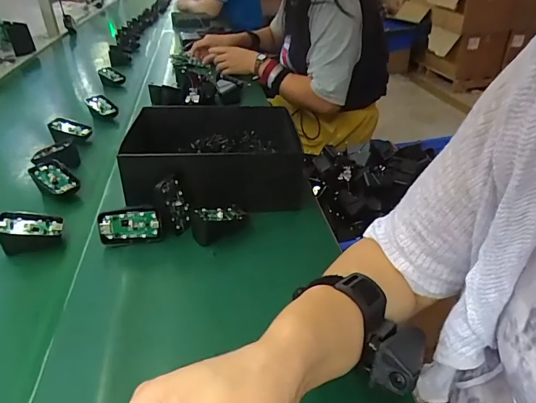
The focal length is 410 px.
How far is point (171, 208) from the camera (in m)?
0.504
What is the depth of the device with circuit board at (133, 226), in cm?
49.0
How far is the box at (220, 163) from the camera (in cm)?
59.9
